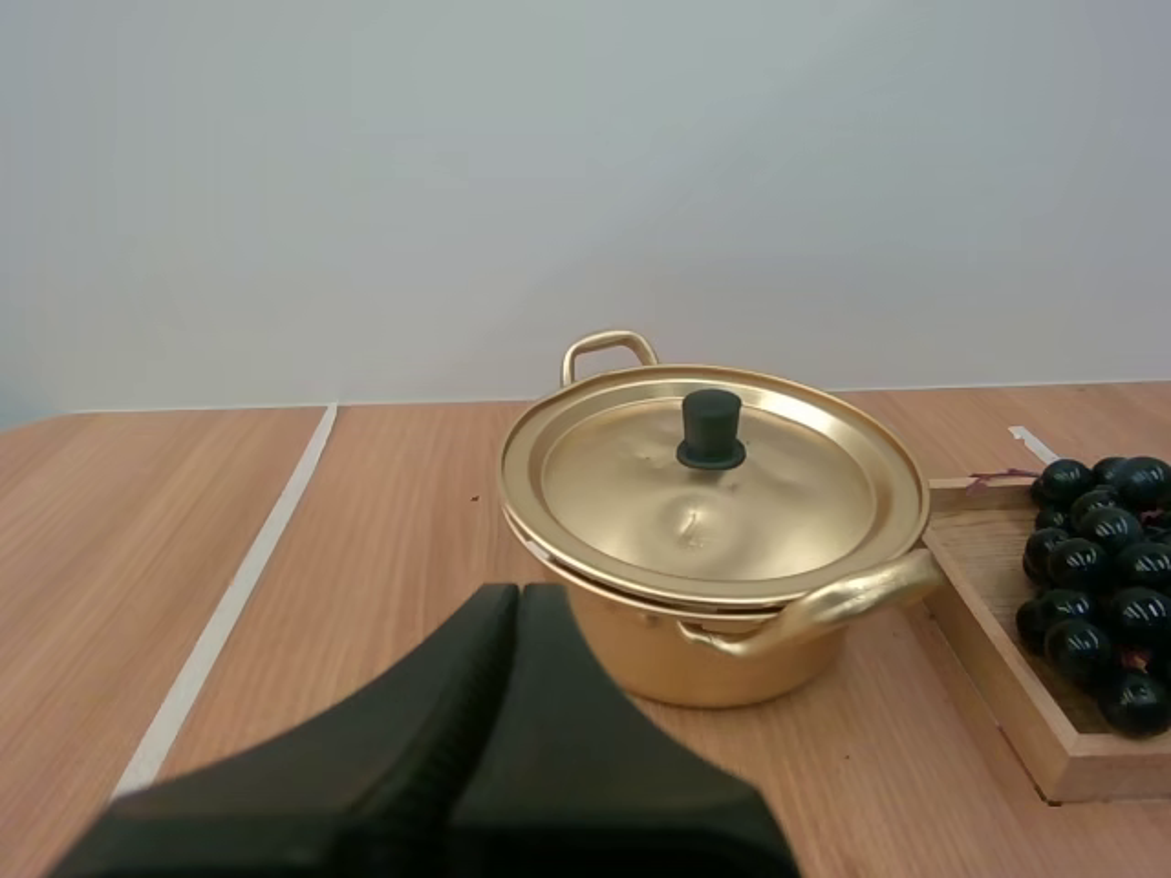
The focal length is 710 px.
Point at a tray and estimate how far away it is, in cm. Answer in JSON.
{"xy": [1058, 736], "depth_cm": 23.4}
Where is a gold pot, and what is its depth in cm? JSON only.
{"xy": [725, 522], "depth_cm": 25.7}
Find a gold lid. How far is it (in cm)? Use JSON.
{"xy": [827, 498], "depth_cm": 27.3}
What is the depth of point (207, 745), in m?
0.262
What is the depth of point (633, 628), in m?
0.247
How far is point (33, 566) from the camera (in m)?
0.351
